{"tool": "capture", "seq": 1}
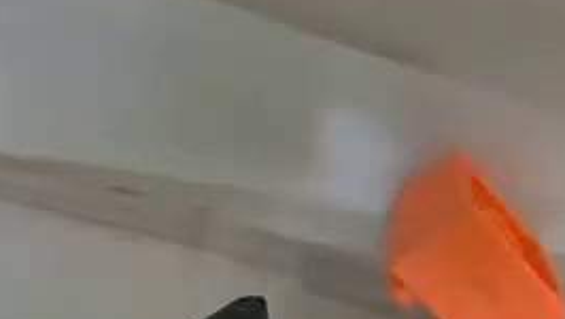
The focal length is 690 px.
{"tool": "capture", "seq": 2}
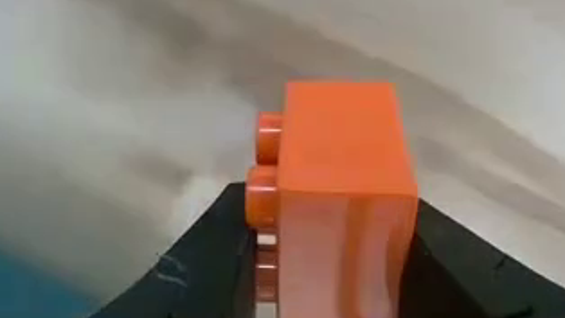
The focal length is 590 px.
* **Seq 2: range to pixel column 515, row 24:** 16.3 cm.
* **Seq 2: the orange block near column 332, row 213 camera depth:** 8.2 cm.
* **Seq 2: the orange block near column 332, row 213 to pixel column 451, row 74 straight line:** 10.1 cm.
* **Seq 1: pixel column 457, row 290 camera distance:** 12.3 cm.
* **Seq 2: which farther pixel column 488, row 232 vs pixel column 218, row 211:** Pixel column 488, row 232.
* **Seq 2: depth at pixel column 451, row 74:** 16.9 cm.
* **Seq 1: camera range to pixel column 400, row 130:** 14.8 cm.
